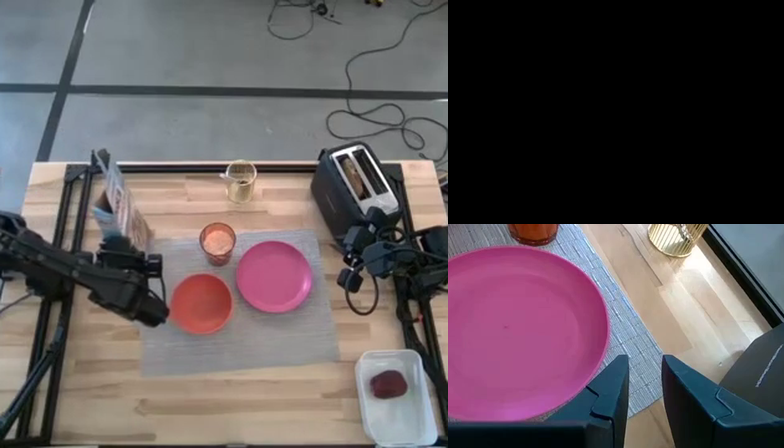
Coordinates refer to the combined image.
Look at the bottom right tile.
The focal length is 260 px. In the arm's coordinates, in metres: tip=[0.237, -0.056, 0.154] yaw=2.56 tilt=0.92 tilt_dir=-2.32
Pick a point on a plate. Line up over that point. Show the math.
Plate: pixel (501, 330)
Spot straight below the gripper: (601, 431)
Gap right in the image: about -0.111 m
Gap up in the image: about 0.094 m
Image right, in the arm's axes = (cos(yaw), sin(yaw)) = (cos(2.56), sin(2.56)) = (-0.836, 0.549)
Image up, in the arm's axes = (-sin(yaw), cos(yaw)) = (-0.549, -0.836)
Move = gap right * image right + gap up * image up = -0.111 * (-0.836, 0.549) + 0.094 * (-0.549, -0.836) = (0.041, -0.140) m
Goal = tip + move = (0.237, -0.056) + (0.041, -0.140) = (0.278, -0.196) m
Length of the move = sqrt(0.041^2 + (-0.140)^2) = 0.146 m
Lined up before moving (within 0.02 m)? 0.146 >= 0.02, so no
